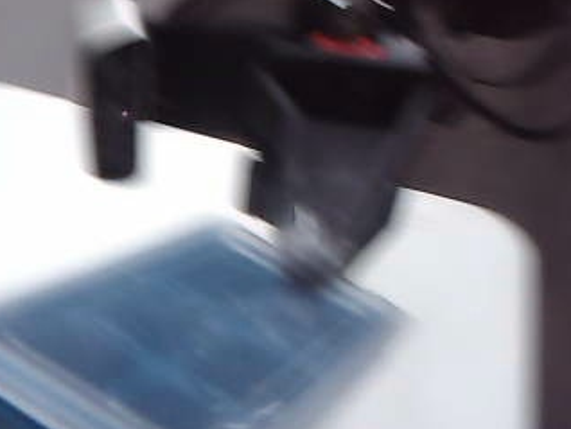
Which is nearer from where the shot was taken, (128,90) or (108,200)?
(128,90)

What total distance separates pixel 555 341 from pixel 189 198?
1.008 meters

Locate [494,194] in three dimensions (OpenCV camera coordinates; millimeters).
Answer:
(414, -41, 1688)

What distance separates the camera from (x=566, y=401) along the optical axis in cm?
132.4

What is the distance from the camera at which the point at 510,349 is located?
51.1cm

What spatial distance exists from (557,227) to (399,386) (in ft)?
4.114

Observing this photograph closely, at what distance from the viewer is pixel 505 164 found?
177.6cm

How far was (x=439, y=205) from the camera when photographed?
0.607 metres

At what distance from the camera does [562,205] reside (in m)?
1.694

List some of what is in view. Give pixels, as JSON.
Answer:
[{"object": "tray", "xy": [180, 367]}]

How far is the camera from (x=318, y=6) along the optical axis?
0.266 meters

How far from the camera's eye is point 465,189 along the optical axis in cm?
169.1

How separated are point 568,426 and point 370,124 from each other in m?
1.151

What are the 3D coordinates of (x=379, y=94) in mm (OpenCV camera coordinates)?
(31, -39, 269)

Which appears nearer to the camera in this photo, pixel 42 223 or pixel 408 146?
pixel 408 146

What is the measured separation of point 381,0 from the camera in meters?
0.268

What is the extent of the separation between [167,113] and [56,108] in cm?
35.3

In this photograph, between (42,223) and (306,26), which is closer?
(306,26)
